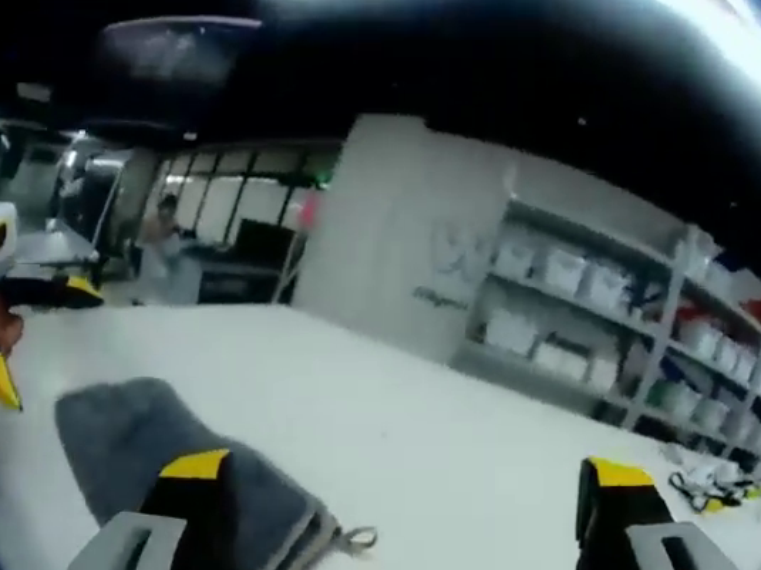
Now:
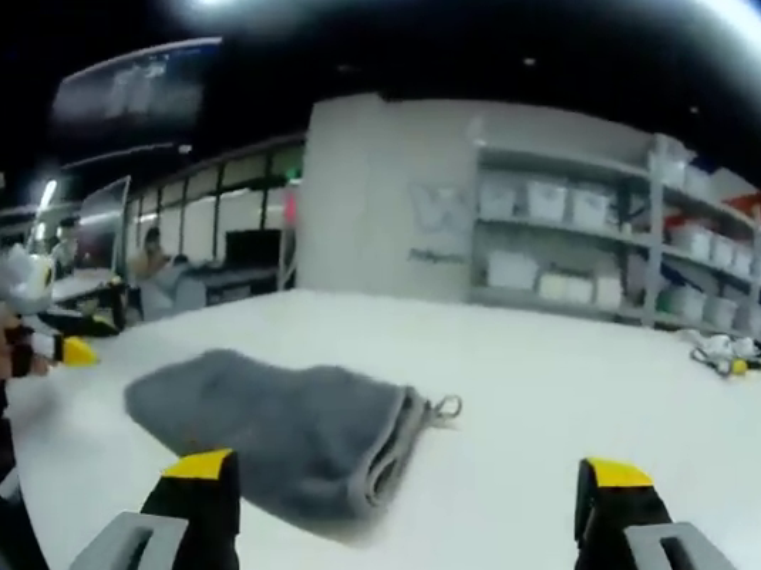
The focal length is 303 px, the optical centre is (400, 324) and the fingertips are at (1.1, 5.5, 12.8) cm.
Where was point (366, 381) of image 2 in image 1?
[277, 481]
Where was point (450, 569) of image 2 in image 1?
out of view
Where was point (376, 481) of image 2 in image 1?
out of view
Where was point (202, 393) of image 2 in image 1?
[122, 436]
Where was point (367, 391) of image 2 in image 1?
[274, 498]
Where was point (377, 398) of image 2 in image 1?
[283, 511]
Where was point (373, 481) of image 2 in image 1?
out of view
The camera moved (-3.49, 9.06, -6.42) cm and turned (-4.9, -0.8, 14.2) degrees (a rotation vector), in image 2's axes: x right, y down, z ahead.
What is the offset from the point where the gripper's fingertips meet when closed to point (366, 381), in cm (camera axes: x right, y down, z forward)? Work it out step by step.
Same point in image 1: (277, 481)
Lens distortion: too large to triangulate
Depth ~ 32.5 cm
Right of the camera ~ -3.7 cm
Down from the camera ~ 6.3 cm
Offset = (right, down, depth) - fingertips = (-3.7, 6.3, 32.5) - (1.1, 5.5, 12.8) = (-4.8, 0.8, 19.7) cm
Between the fingers? no
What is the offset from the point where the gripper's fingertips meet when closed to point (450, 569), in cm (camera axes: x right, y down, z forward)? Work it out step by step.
Same point in image 1: out of view, so can't triangulate
Depth ~ 13.8 cm
Right of the camera ~ 3.0 cm
Down from the camera ~ 15.0 cm
Offset = (right, down, depth) - fingertips = (3.0, 15.0, 13.8) - (1.1, 5.5, 12.8) = (1.9, 9.5, 1.0) cm
Between the fingers? no
